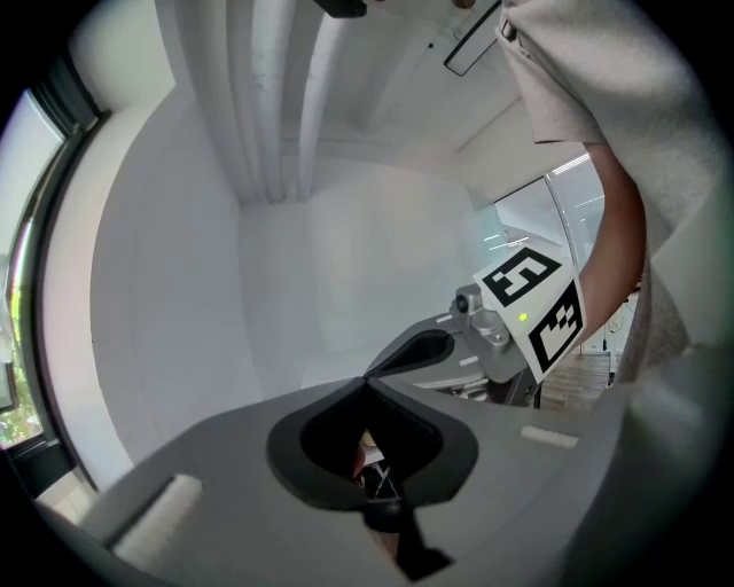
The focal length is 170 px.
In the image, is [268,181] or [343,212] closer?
[268,181]

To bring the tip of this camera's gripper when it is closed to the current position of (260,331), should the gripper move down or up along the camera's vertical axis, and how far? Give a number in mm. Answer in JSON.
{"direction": "down", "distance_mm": 202}

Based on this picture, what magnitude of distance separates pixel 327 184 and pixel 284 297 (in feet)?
3.115

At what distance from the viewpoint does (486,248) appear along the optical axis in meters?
1.809

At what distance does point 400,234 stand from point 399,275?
0.361 meters

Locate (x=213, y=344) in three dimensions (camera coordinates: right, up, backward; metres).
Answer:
(-0.628, -0.213, -0.557)

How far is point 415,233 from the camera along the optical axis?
1452 mm

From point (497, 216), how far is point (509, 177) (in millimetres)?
612

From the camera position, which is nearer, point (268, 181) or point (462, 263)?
point (268, 181)

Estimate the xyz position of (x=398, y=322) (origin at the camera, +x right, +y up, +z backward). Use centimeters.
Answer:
(24.1, -23.1, -130.4)

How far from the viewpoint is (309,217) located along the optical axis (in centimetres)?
117.1

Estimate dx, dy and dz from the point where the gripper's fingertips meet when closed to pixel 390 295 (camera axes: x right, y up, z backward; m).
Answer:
(0.170, 0.035, -1.196)

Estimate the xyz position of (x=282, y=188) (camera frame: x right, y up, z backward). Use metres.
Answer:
(-0.572, 0.709, -1.001)

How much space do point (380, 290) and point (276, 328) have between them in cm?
76.8

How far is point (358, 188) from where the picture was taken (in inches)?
51.95

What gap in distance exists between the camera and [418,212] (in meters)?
1.492

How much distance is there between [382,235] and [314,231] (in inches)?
20.68

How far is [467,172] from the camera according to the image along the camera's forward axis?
1908 mm

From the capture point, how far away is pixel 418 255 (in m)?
1.432

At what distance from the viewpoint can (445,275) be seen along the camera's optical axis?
59.52 inches

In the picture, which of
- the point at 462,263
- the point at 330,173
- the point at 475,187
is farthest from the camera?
the point at 475,187

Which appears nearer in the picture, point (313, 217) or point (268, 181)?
point (268, 181)

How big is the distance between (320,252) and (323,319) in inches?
18.27

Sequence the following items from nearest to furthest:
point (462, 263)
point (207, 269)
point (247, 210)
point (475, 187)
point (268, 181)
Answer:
1. point (207, 269)
2. point (268, 181)
3. point (247, 210)
4. point (462, 263)
5. point (475, 187)

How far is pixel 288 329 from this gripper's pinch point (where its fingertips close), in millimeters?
1105

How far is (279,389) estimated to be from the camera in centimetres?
100.0

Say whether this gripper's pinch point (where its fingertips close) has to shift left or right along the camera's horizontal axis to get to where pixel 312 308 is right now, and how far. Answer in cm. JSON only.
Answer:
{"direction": "left", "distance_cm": 37.4}
